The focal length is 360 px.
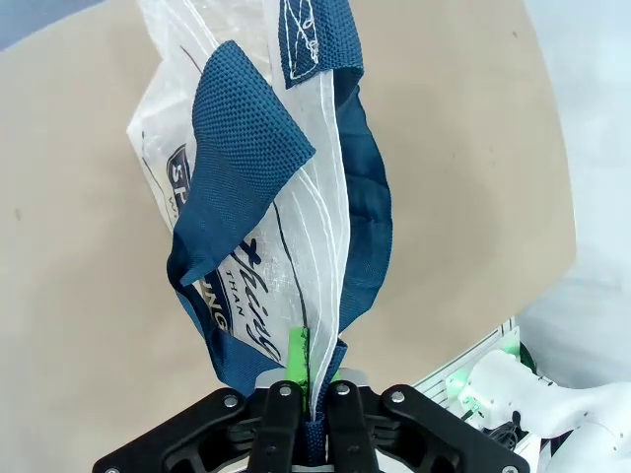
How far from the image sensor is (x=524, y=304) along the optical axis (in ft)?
1.805

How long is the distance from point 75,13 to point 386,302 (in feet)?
1.672

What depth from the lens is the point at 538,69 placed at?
0.486 metres

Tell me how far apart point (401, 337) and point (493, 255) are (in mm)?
193

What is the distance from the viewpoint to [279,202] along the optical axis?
124 millimetres

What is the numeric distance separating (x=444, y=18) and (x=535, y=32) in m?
0.235

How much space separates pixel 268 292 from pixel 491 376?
710 millimetres

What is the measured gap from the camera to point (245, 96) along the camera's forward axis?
9.8 centimetres

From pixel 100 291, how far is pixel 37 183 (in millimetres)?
133

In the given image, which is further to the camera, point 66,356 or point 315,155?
point 66,356

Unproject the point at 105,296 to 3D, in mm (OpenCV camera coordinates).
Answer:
(-220, 57, 328)

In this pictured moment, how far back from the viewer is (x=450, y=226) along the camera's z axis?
459mm

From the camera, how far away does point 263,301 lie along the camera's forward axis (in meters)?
0.157

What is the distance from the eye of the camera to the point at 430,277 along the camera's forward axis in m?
0.460

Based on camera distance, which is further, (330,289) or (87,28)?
(87,28)

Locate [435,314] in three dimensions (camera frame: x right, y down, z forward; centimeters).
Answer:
(16.8, 10.3, 47.4)

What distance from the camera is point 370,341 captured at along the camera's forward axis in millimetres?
443

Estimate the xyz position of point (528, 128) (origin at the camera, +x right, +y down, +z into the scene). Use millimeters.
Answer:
(350, -185, 492)

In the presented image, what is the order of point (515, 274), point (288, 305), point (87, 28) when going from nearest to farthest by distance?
1. point (288, 305)
2. point (87, 28)
3. point (515, 274)

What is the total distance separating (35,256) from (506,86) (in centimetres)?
66.6

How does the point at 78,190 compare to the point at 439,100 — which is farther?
the point at 439,100

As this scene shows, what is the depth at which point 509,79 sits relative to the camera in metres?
0.463

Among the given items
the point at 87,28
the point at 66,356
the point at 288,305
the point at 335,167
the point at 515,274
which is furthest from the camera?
the point at 515,274
